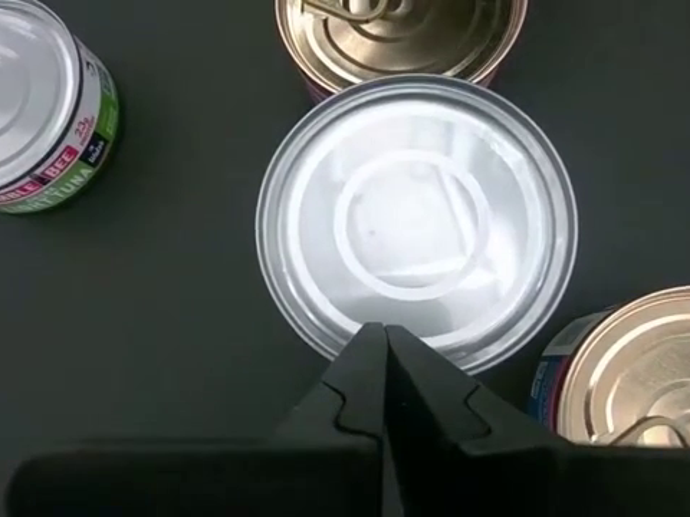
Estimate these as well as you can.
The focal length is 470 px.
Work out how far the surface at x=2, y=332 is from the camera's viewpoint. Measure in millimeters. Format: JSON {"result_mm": 197}
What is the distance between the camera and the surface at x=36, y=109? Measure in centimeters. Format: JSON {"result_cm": 18}
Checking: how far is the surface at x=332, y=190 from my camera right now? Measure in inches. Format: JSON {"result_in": 5}
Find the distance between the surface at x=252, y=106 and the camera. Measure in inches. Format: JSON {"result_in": 8}
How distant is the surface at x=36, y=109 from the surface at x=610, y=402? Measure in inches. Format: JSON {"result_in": 9}
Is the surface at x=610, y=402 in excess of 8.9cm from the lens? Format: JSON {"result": true}
